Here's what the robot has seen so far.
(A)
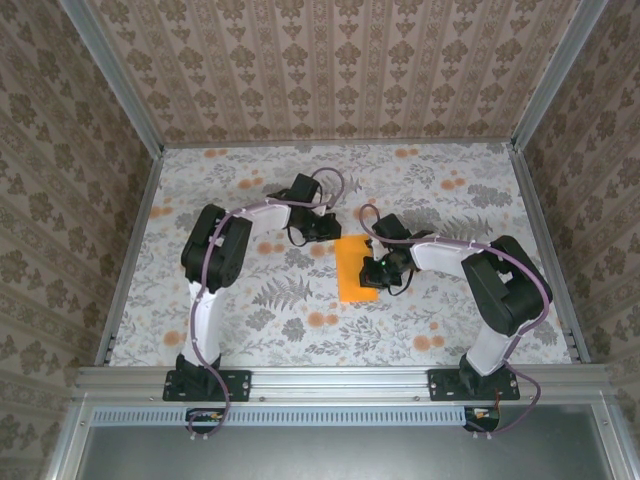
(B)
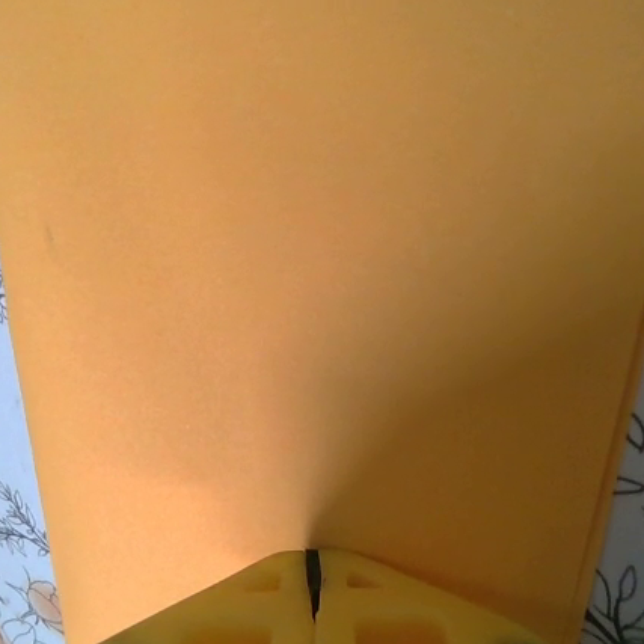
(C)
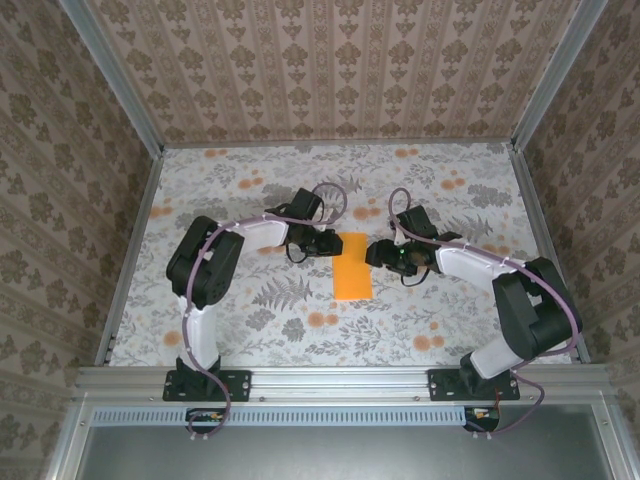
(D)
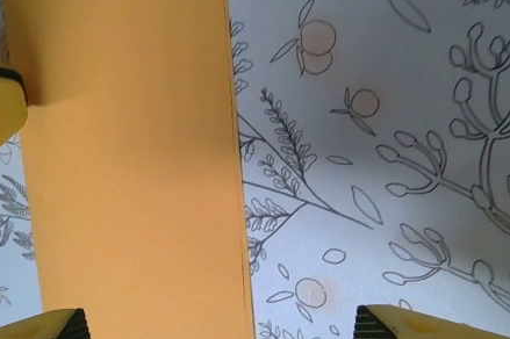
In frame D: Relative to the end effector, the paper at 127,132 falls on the left.
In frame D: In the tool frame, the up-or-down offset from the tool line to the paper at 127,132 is 1.5 cm up.
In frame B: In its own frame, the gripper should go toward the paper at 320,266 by 0.0 cm right and 5.1 cm up.
